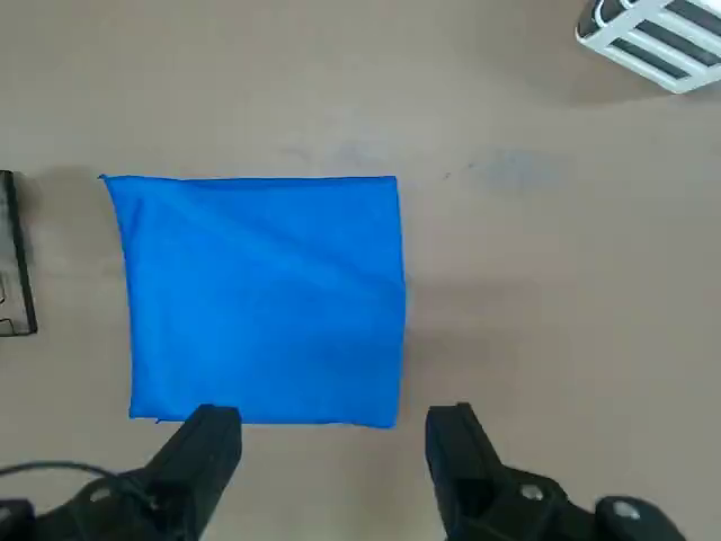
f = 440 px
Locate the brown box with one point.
not in frame
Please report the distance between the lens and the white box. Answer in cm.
47.2 cm
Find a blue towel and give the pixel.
(265, 298)
